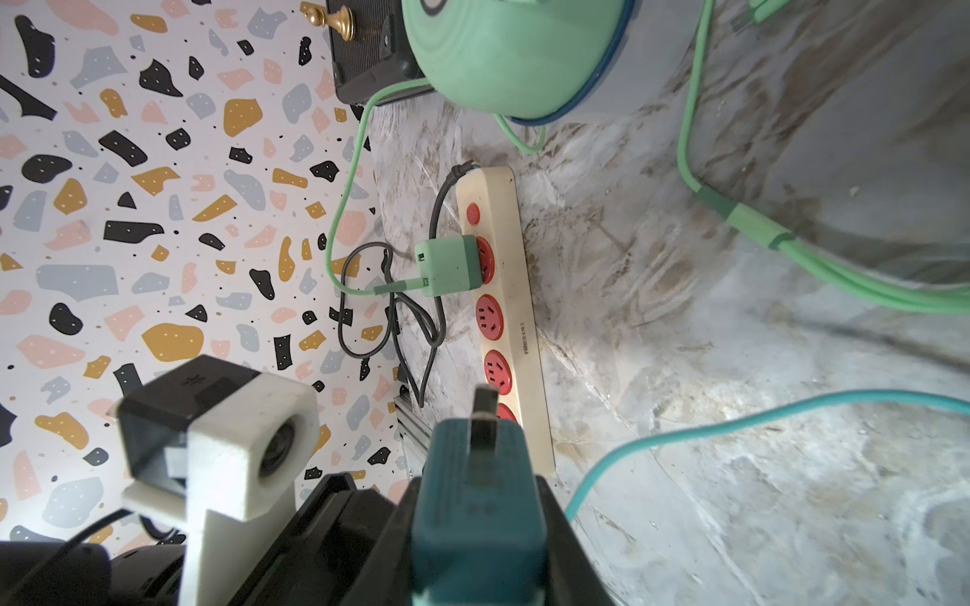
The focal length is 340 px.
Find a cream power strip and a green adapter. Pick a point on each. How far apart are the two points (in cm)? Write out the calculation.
Cream power strip: at (486, 196), depth: about 25.6 cm
Green adapter: at (449, 266), depth: about 25.7 cm
Gap in the image plane: about 5.6 cm
Depth gap = 25.7 - 25.6 = 0.1 cm
Distance = sqrt(gap in the image plane^2 + depth gap^2) = sqrt(5.6^2 + 0.1^2) = 5.6 cm
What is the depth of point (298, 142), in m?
0.544
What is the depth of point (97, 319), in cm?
43.8
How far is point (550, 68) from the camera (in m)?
0.126
